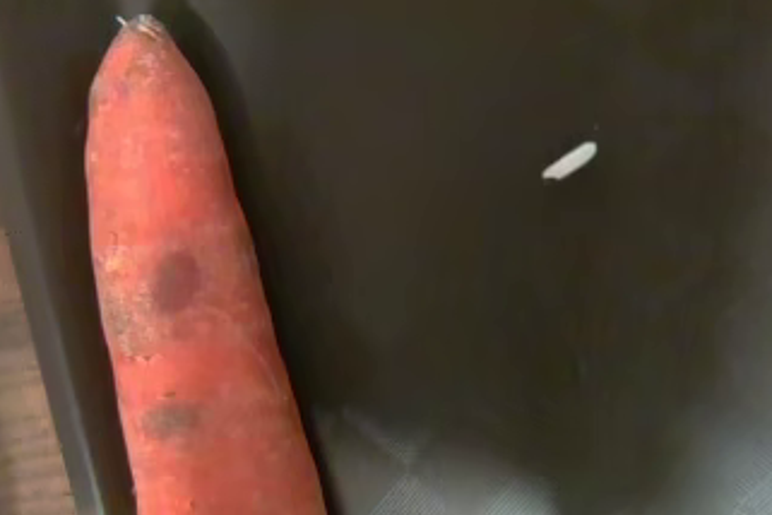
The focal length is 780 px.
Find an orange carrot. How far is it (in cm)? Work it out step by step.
Position in the image: (227, 487)
Endpoints: (129, 442), (292, 401)
Apparent size = √((292 − 129)² + (442 − 401)²) = 168 px
Actual size ≈ 2.1 cm
Distance from the camera = focal length × actual size ÷ apparent size = 780 × 2.1 ÷ 168 = 9.8 cm
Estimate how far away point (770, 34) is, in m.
0.089
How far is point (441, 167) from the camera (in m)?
0.100
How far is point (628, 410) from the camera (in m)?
0.103
